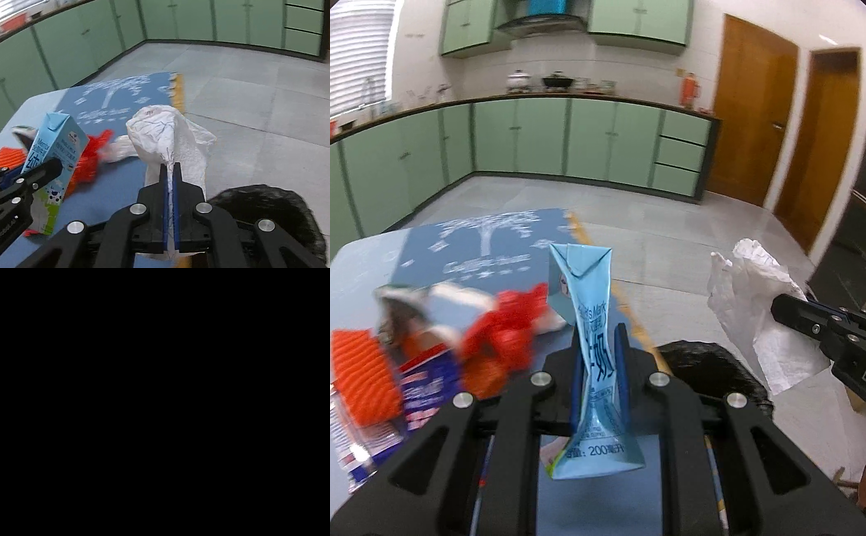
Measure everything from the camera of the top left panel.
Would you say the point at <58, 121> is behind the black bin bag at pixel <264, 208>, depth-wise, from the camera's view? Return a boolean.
false

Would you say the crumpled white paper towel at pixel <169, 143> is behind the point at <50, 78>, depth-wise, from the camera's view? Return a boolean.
false

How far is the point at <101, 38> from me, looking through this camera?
~71.1 inches

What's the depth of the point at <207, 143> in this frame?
~5.6 inches

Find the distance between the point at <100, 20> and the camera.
~67.1 inches

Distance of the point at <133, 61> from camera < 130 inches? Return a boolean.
true

